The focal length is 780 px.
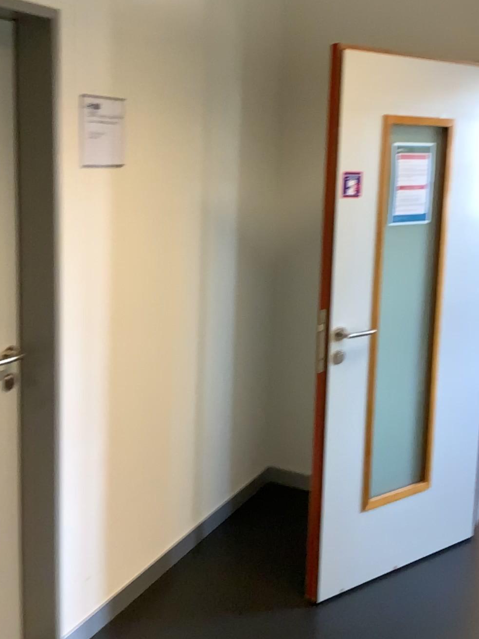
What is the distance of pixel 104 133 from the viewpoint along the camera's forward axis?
2428 mm

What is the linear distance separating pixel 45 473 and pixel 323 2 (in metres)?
2.32

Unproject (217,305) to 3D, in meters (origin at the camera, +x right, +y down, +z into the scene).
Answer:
(-0.09, -0.06, 3.30)

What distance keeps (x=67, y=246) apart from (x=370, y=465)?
148 centimetres

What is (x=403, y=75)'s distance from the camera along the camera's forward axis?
2.71 meters

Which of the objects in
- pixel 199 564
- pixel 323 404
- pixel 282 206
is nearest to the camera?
pixel 323 404

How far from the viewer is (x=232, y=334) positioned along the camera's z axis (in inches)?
136

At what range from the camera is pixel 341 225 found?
2.65 meters

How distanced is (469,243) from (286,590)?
4.96 ft

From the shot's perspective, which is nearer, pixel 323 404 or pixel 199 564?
pixel 323 404

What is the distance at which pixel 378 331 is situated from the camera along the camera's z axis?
294 centimetres

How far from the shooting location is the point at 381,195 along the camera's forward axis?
279 cm

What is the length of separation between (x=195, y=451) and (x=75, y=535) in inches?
31.1

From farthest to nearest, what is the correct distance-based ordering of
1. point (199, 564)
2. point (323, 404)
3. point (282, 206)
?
point (282, 206), point (199, 564), point (323, 404)

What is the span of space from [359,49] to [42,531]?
2.09 metres

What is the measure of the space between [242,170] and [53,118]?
1.24m

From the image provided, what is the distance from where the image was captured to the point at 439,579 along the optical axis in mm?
3126

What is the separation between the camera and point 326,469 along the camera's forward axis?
2.87 metres

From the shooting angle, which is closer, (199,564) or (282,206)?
(199,564)

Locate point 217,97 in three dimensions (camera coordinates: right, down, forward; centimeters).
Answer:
(-9, -89, 307)

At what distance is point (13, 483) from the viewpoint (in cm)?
249

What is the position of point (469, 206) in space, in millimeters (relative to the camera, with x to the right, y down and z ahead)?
(908, -444, 3036)
